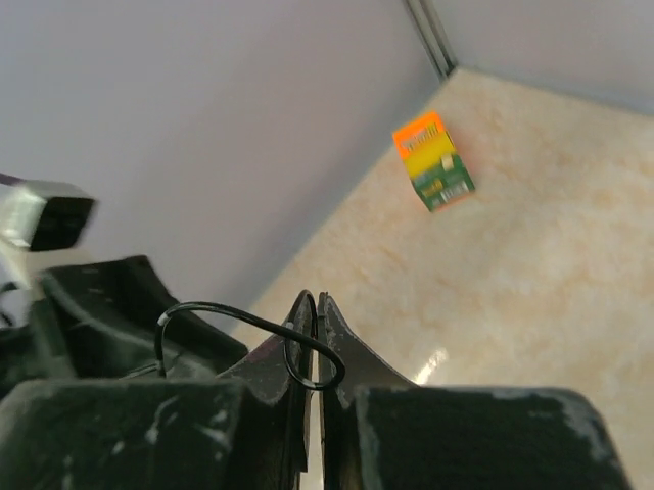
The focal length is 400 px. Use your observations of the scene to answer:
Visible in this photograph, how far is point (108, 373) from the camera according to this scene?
23.1cm

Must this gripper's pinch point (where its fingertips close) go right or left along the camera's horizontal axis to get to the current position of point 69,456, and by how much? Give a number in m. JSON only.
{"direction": "left", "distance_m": 0.016}

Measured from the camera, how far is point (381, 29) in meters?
0.630

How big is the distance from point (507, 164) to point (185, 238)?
0.496 m

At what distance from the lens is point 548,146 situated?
0.537 m

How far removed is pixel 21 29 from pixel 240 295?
489 millimetres

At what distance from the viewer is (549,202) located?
50.5cm

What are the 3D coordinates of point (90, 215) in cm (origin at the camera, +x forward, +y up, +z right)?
(27.9, 2.3, -16.6)

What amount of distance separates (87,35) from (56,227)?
12.09 inches

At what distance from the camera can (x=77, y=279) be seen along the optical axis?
24.4 centimetres

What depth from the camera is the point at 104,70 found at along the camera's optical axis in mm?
468

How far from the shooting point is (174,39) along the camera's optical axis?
48.9 cm

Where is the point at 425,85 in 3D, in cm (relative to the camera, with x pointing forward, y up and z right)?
(73.6, 30.2, 18.2)

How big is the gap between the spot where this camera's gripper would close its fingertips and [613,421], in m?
0.391

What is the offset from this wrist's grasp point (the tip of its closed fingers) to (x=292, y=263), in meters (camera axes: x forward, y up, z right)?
(0.558, -0.007, -0.056)

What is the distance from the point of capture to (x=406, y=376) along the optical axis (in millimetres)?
511

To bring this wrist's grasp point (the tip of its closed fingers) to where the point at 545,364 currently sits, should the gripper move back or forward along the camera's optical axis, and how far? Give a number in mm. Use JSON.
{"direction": "forward", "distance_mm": 283}

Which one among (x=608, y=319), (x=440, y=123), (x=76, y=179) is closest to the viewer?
(x=608, y=319)

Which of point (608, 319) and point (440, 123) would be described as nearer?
point (608, 319)

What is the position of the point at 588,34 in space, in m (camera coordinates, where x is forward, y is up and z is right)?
(0.469, 0.254, 0.310)

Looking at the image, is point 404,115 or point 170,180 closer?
point 170,180

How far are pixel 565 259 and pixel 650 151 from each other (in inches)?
6.36

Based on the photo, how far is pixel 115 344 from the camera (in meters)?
0.226

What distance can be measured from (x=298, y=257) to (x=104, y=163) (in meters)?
0.331

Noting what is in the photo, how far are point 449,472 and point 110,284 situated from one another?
11.01 inches

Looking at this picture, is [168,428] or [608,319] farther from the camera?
[608,319]

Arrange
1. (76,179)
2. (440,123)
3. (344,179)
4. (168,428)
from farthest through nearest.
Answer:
(344,179) → (440,123) → (76,179) → (168,428)
